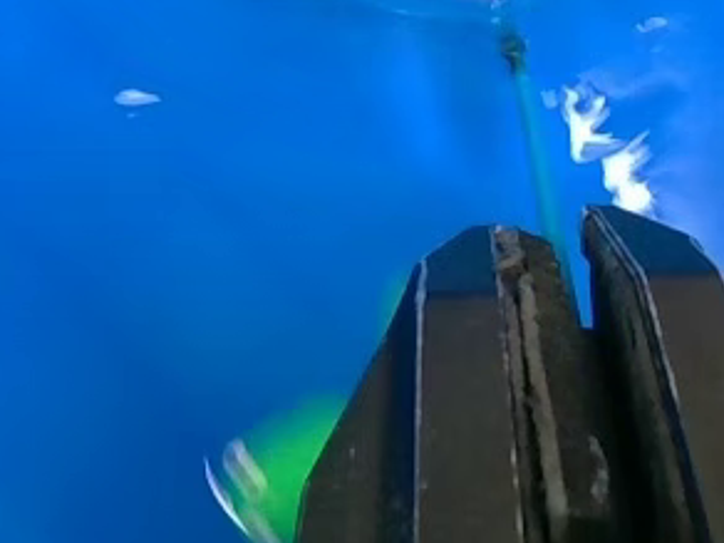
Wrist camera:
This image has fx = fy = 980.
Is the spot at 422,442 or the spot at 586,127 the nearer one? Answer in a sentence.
The spot at 422,442 and the spot at 586,127 differ in depth, and the closer of them is the spot at 422,442.
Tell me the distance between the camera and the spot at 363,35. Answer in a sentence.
The depth of the spot at 363,35 is 15.3 cm.
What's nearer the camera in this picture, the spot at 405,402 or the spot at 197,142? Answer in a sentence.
For the spot at 405,402 versus the spot at 197,142, closer to the camera is the spot at 405,402.
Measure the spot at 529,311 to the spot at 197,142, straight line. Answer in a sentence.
The spot at 529,311 and the spot at 197,142 are 8.9 cm apart.
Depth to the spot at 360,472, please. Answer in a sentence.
The distance from the camera to the spot at 360,472 is 6.5 cm.
